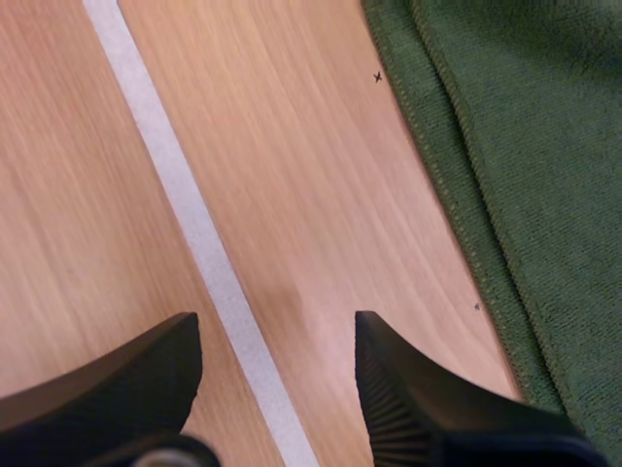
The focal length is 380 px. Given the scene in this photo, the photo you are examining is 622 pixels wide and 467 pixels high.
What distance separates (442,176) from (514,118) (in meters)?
0.058

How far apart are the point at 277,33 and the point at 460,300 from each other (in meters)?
0.147

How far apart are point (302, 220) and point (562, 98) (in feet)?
0.549

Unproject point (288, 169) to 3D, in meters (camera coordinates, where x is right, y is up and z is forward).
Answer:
(-0.012, 0.026, 0.159)

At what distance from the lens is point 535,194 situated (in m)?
0.198

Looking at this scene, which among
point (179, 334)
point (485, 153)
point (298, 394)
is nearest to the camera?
point (179, 334)

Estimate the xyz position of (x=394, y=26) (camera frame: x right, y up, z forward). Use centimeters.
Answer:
(3.7, 9.8, 18.1)

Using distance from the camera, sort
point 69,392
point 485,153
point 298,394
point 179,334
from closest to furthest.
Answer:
point 69,392
point 179,334
point 298,394
point 485,153

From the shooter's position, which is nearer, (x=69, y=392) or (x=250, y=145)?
(x=69, y=392)

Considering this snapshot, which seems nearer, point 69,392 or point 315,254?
point 69,392

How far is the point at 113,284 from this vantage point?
0.136m

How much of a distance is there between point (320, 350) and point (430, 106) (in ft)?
0.409

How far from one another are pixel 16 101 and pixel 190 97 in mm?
59

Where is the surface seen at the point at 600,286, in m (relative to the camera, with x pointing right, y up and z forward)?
(0.156, -0.031, 0.206)

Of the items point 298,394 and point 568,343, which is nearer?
point 298,394

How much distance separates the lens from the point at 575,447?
0.052m

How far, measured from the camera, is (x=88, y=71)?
5.51 inches

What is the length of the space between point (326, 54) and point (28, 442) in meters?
0.165

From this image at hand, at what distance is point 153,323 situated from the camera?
139mm

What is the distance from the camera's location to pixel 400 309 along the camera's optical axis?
0.169 m

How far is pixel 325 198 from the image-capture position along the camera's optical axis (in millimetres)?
163

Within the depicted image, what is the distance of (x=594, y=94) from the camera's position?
0.217 metres

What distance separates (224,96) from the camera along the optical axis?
154mm
